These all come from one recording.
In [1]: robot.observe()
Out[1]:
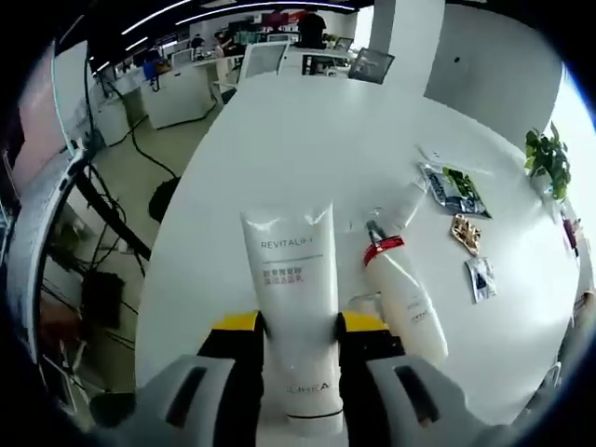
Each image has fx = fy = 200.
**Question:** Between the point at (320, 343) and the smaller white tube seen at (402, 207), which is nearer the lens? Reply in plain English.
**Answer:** The point at (320, 343) is nearer.

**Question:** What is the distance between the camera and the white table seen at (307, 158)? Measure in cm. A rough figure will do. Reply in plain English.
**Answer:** Estimated at 29 centimeters.

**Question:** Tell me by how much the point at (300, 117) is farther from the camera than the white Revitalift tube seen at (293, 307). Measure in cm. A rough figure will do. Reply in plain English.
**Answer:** About 29 centimeters.

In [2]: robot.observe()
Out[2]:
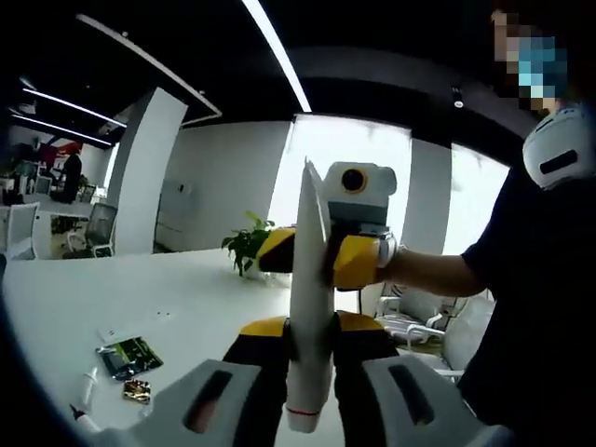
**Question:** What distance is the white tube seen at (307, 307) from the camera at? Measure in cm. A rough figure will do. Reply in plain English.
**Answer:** Somewhere near 9 centimeters.

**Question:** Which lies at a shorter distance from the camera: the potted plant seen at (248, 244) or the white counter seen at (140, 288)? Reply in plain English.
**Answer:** The white counter is in front.

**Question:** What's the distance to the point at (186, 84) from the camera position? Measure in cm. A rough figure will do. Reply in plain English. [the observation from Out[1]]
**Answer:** Looks like 146 centimeters.

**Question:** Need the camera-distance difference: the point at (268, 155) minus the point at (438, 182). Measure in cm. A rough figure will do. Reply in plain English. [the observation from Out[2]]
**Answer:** Around 59 centimeters deeper.

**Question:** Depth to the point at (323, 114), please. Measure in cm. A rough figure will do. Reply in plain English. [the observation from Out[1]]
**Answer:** 40 centimeters or so.

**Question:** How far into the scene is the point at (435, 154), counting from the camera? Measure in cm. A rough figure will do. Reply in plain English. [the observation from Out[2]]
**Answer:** 215 centimeters or so.

